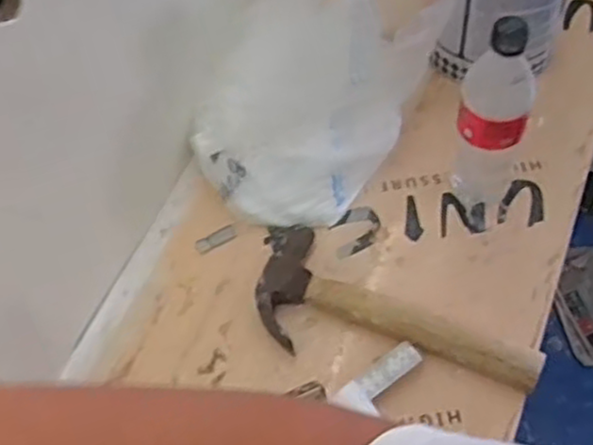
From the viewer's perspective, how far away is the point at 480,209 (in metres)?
0.78

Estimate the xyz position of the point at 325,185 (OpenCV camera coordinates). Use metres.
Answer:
(0.034, -0.039, 0.773)

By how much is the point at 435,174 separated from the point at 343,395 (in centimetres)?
28.0

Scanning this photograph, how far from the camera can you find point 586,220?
184.5cm

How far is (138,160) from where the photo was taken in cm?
77.7

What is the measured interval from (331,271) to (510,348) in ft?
0.64

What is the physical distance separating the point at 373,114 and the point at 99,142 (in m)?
0.27

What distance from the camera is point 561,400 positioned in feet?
5.52

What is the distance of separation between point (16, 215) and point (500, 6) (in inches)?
20.05

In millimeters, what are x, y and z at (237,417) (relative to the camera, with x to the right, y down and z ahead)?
(-24, 82, 318)

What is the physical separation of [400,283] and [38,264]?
340 mm

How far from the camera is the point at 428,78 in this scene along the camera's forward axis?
889 mm

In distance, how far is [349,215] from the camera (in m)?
0.79

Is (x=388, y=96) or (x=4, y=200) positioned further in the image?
(x=388, y=96)

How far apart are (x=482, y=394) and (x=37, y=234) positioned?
0.43m

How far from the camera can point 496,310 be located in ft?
2.33

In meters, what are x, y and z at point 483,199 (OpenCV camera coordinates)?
(0.202, -0.025, 0.779)

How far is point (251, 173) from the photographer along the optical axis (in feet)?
2.54

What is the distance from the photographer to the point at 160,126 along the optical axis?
0.79 m
